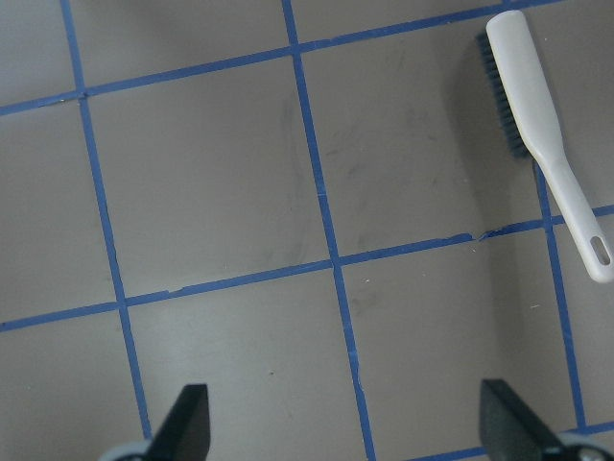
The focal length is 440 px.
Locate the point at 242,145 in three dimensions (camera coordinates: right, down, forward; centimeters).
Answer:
(-7.8, -9.1, 49.2)

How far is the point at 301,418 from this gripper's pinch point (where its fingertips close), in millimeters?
376

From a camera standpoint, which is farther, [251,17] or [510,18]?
[251,17]

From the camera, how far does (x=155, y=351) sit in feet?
1.64

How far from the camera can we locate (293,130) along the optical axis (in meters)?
0.49

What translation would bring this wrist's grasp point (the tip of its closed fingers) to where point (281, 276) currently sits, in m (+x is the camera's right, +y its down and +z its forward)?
(-0.046, -0.006, 0.337)

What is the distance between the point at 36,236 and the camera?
49.7cm

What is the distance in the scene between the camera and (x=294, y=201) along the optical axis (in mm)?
494

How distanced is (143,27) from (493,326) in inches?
20.14

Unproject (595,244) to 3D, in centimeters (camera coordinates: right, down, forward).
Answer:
(26.7, 1.6, 41.7)

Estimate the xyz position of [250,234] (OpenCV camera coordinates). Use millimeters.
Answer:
(-69, 8, 496)

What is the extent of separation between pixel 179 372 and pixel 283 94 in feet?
1.09

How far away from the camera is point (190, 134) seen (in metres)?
0.49

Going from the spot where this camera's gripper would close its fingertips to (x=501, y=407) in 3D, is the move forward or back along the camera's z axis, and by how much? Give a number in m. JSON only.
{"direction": "back", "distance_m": 0.030}

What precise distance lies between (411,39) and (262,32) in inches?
6.43

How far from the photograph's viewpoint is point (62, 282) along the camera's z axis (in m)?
0.50

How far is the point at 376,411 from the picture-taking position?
500mm

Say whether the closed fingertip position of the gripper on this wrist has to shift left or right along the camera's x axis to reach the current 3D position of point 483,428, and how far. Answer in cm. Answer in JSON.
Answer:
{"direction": "right", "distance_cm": 4.5}

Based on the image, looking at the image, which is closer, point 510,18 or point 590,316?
point 510,18

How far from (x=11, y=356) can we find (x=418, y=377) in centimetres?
46.3

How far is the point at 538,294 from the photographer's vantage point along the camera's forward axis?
49.3cm

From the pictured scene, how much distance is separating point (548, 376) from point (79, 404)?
532mm

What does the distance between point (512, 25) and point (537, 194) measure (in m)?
0.18

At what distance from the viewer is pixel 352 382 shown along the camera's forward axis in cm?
49.9
